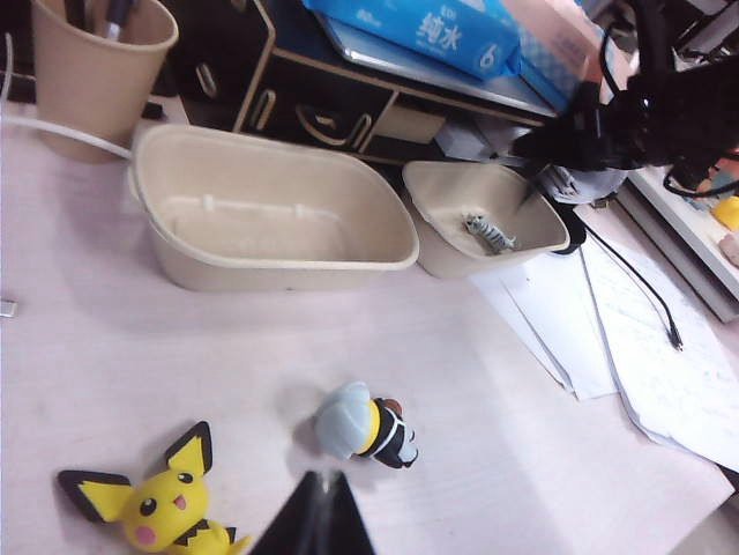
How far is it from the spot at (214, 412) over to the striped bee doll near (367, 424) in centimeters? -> About 8.0 centimetres
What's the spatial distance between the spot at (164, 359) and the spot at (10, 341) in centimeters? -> About 6.8 centimetres
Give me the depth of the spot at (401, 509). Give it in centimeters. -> About 29.2 centimetres
